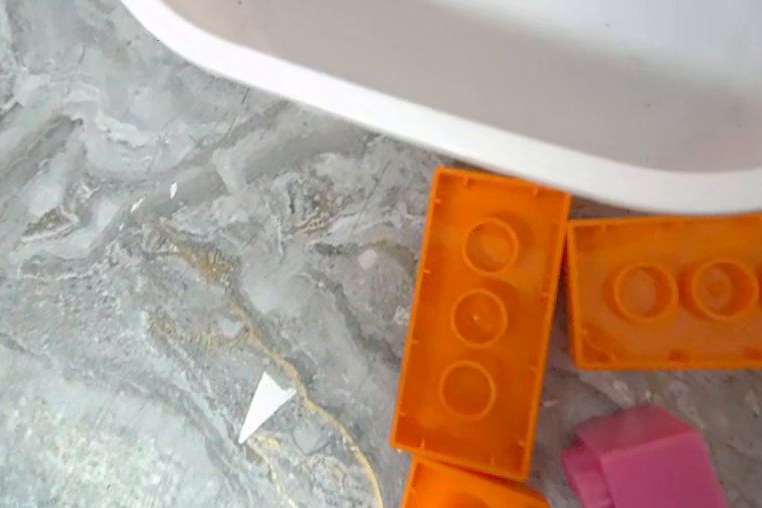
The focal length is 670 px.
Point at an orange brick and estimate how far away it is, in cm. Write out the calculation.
Position in the image: (494, 228)
Endpoints: (412, 312), (549, 334)
Apparent size = sqrt((549 - 412)^2 + (334 - 312)^2) = 139 px
Actual size: about 3.2 cm
Depth = focal length * actual size / apparent size = 670 * 3.2 / 139 = 15.4 cm
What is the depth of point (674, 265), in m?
0.152
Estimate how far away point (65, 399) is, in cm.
19.3
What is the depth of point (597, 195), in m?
0.105
